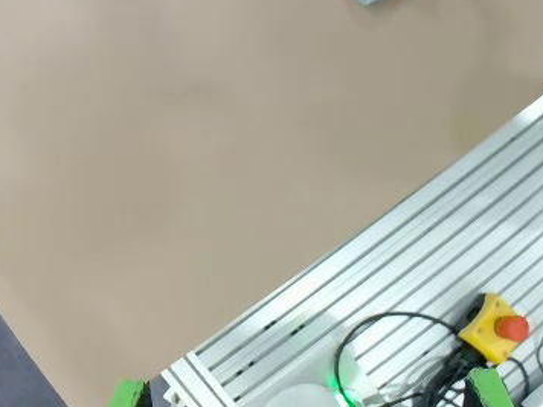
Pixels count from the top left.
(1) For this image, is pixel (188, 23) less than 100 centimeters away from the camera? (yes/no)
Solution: yes
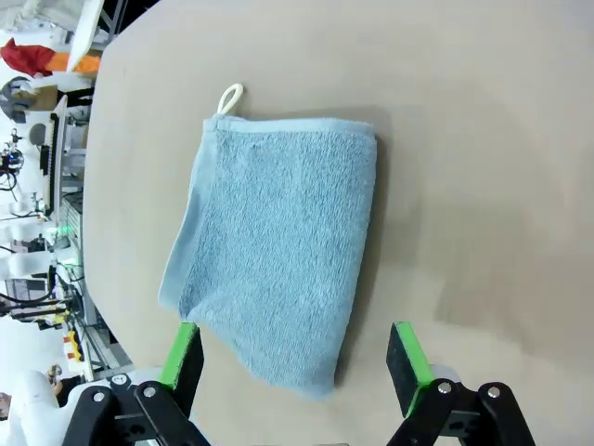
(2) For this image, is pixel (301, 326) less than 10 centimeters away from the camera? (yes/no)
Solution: no
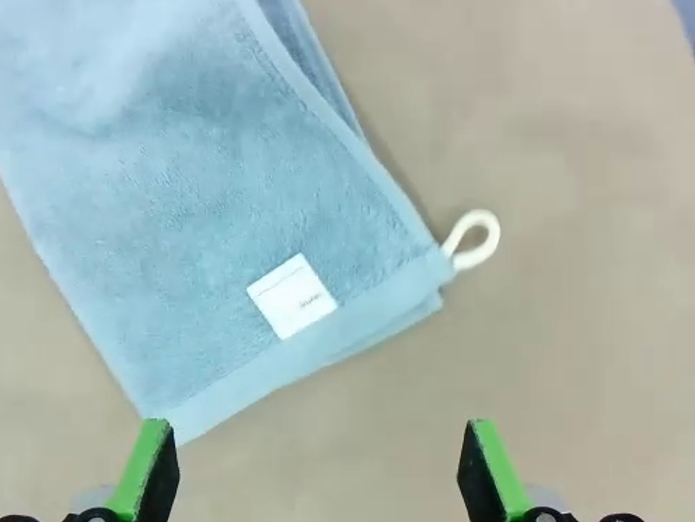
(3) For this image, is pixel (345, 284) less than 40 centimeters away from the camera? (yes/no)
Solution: yes
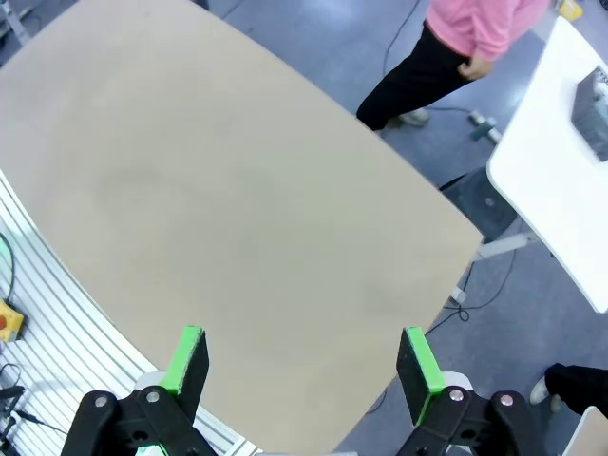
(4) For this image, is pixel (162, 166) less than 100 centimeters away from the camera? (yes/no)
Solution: yes
